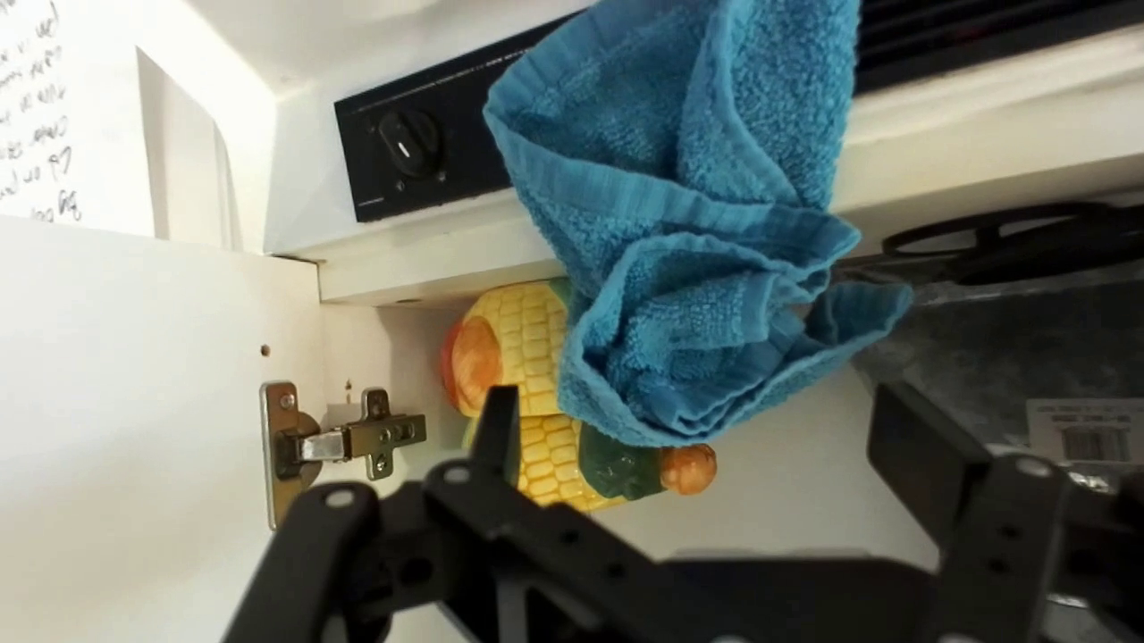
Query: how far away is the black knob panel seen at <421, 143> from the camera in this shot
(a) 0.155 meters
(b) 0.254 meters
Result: b
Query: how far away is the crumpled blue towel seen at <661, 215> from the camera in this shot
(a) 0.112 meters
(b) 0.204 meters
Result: b
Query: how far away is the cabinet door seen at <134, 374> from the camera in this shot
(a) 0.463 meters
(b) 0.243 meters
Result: b
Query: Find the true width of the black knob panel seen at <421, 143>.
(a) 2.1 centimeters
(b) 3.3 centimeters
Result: a
